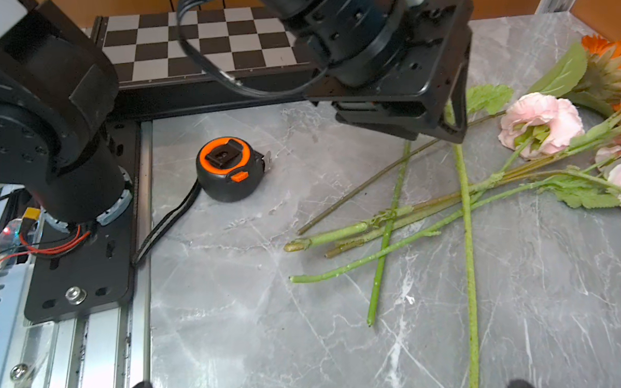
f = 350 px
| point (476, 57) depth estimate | 507 millimetres |
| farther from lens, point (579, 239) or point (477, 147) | point (477, 147) |
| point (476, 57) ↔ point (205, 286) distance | 476 millimetres |
